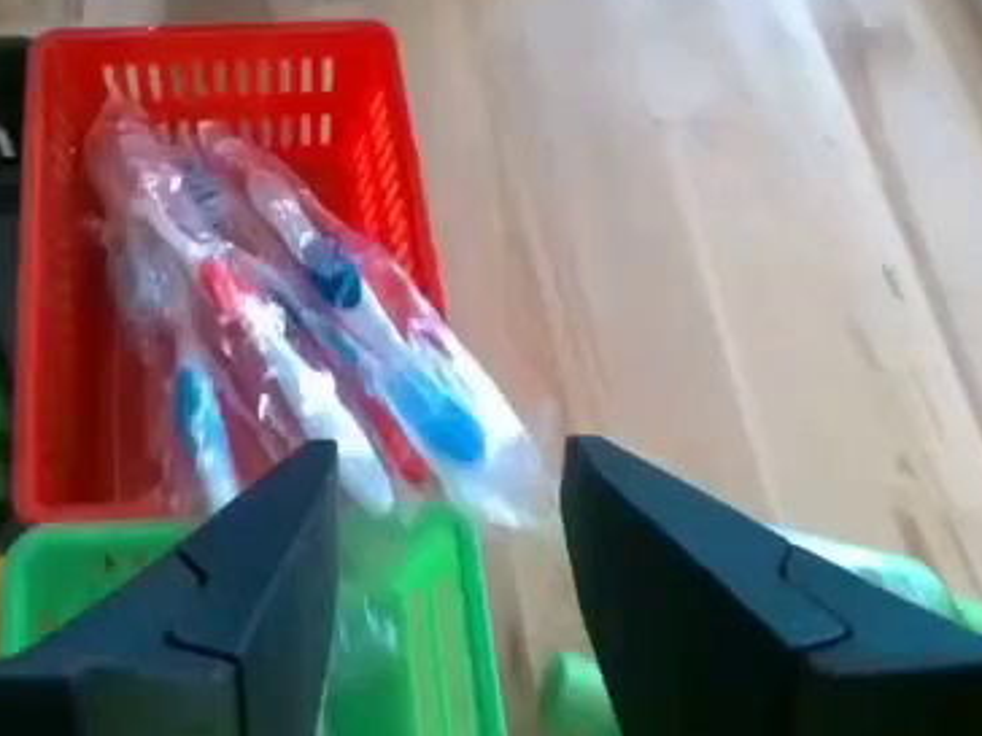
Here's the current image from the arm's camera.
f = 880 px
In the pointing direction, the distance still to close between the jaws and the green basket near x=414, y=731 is 95mm.
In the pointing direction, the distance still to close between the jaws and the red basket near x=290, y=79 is 206mm.
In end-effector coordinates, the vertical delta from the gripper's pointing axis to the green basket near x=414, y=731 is 142mm down.
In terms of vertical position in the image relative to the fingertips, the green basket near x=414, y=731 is further down.
